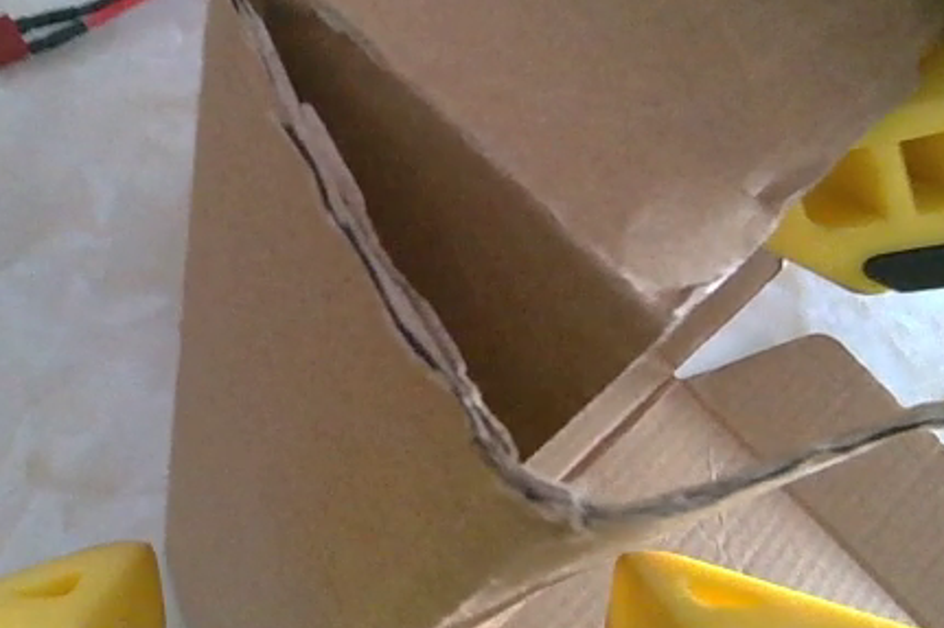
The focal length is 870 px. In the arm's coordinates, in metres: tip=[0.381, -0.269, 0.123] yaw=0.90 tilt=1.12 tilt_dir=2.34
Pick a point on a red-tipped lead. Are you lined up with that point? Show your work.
Red-tipped lead: at (1, 38)
Where the gripper would land if lowered straight down: (378, 602)
Error right in the image: about -0.094 m
Error up in the image: about 0.176 m
Image right, in the arm's axes = (cos(yaw), sin(yaw)) = (cos(0.90), sin(0.90)) = (0.622, 0.783)
Image up, in the arm's axes = (-sin(yaw), cos(yaw)) = (-0.783, 0.622)
Move = error right * image right + error up * image up = -0.094 * (0.622, 0.783) + 0.176 * (-0.783, 0.622) = (-0.196, 0.036) m
Goal = tip + move = (0.381, -0.269) + (-0.196, 0.036) = (0.185, -0.233) m
Distance to move = sqrt((-0.196)^2 + 0.036^2) = 0.199 m
Lined up (within 0.02 m)? 0.199 >= 0.02, so no
